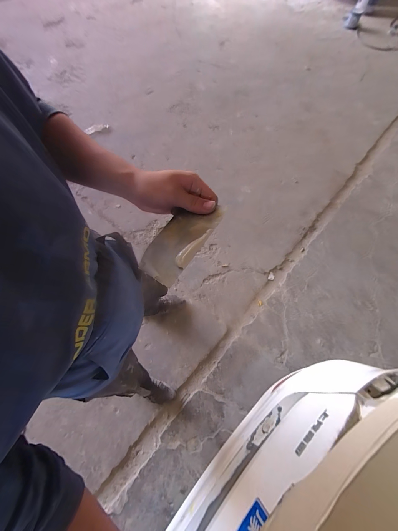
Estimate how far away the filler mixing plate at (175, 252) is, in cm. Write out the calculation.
Opposite edges: (218, 205), (160, 283)
Actual size ≈ 13.8 cm
Apparent size = sqrt((218 - 160)^2 + (283 - 205)^2) = 97 px
Focal length ≈ 230 px
Depth = focal length * actual size / apparent size = 230 * 13.8 / 97 = 32.7 cm
